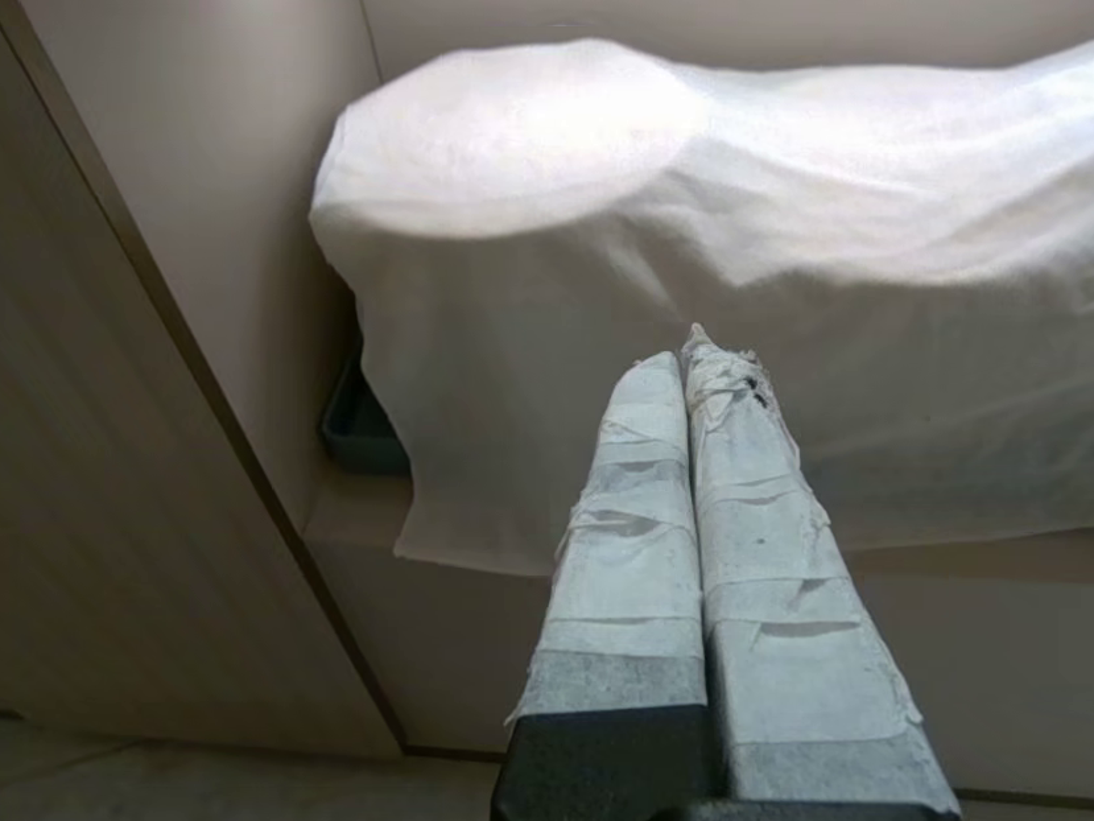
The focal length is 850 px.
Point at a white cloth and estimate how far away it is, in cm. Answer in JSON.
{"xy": [1077, 267], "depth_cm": 46.7}
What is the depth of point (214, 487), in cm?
52.9
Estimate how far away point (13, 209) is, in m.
0.381
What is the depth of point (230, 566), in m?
0.599
